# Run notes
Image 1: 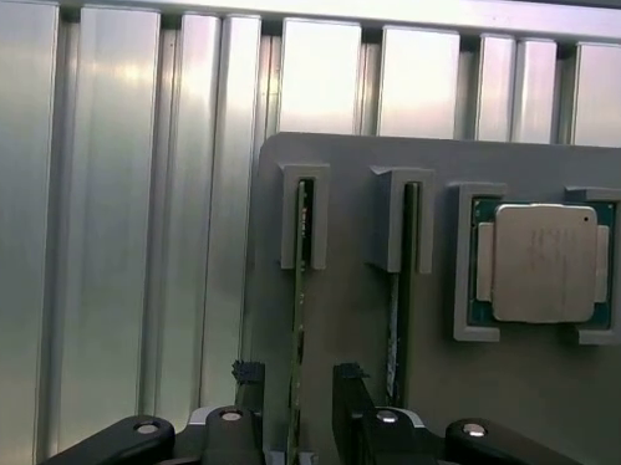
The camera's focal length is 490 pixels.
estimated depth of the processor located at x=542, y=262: 0.182 m.
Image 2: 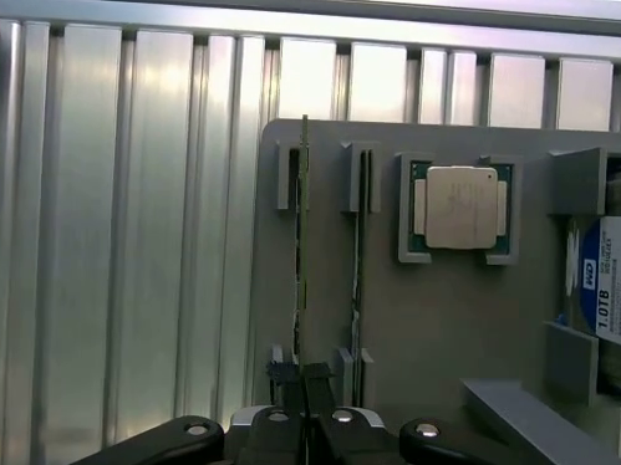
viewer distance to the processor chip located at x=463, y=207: 0.261 m.
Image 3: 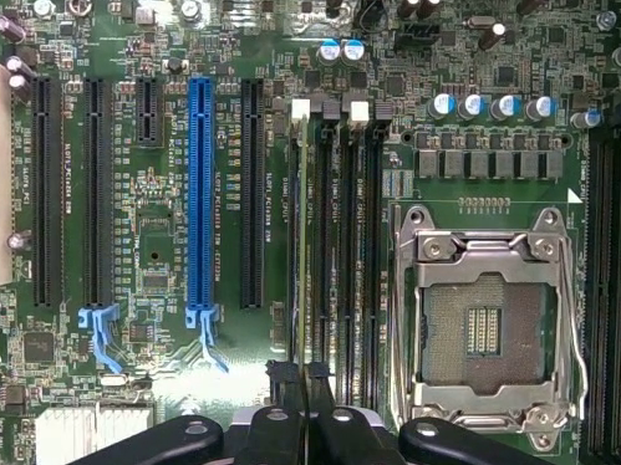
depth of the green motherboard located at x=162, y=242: 0.197 m.
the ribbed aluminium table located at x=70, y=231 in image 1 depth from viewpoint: 0.186 m.
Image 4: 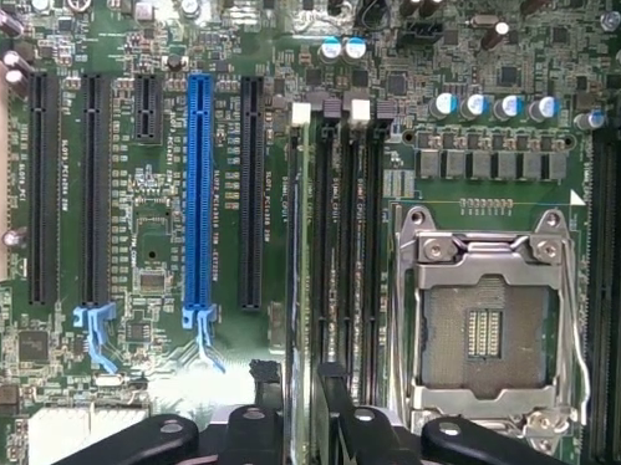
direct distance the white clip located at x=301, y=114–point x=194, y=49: 0.054 m.
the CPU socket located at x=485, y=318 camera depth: 0.205 m.
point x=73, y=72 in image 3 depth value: 0.190 m.
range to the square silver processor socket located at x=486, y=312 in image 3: 0.207 m.
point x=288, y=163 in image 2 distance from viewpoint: 0.247 m.
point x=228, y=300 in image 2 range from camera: 0.272 m.
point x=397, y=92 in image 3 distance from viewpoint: 0.203 m.
